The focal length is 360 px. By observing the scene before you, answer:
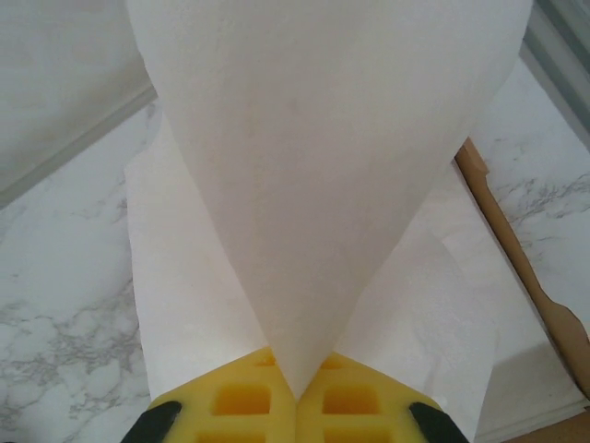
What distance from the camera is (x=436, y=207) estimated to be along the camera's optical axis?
230mm

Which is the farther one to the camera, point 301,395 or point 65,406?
point 65,406

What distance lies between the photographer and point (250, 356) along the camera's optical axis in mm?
83

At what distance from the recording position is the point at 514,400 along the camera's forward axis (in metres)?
0.214

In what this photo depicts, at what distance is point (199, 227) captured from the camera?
0.093m

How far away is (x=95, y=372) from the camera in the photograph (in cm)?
30.5

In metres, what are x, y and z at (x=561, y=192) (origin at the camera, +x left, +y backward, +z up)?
(-0.171, -0.230, 0.021)

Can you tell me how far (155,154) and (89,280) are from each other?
0.846ft

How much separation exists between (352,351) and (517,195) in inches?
8.13

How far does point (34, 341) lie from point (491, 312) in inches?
14.65

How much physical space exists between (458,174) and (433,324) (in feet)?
0.523

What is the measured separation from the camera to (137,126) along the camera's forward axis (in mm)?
310

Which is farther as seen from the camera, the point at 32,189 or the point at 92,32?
the point at 32,189

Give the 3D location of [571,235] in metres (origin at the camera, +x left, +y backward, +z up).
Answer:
(-0.175, -0.227, -0.007)

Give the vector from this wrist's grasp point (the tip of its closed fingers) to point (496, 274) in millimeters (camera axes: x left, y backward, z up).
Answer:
(-123, -128, 5)

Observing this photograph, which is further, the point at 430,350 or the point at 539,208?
the point at 539,208

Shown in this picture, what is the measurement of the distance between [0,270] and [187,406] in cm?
37.7

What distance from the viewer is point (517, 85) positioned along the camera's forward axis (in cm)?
24.0

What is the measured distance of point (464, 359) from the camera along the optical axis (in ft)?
0.319

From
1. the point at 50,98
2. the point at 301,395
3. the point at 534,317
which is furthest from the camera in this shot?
the point at 50,98

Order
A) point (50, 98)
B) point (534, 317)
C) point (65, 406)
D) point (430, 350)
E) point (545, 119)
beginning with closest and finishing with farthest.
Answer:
point (430, 350), point (534, 317), point (545, 119), point (50, 98), point (65, 406)

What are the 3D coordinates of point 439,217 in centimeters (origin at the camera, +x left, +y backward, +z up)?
(-9.2, -22.9, 0.5)

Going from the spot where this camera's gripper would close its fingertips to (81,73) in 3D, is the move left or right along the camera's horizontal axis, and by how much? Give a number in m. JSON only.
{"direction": "left", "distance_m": 0.165}

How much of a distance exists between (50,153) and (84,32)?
0.137 m

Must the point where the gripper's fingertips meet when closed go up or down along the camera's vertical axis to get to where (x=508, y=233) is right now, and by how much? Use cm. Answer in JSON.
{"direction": "up", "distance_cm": 3.1}

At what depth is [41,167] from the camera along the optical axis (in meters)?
0.337

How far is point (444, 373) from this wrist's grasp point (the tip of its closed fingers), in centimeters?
3.8
